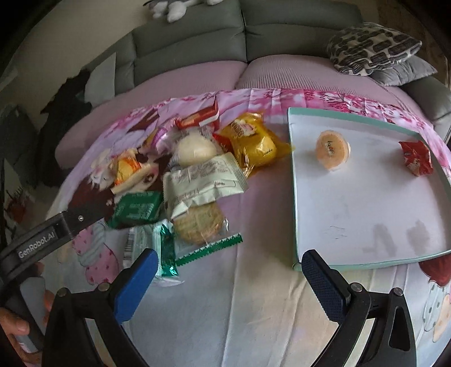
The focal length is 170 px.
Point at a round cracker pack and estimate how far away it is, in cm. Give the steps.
Location: (201, 223)
Edges: (175, 233), (224, 215)
Apparent size = √((224 − 175)² + (233 − 215)²) = 52 px
Actual size ≈ 5.2 cm
Distance from the camera = focal length × actual size / apparent size = 170 × 5.2 / 52 = 17.0 cm
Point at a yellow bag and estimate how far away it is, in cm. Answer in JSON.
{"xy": [254, 141], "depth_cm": 18.1}
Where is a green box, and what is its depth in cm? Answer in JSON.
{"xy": [138, 209], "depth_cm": 18.2}
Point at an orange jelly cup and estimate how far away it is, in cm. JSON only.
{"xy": [333, 150], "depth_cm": 16.9}
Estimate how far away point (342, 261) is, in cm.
12.8
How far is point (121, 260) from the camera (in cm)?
17.3
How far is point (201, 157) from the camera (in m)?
0.197
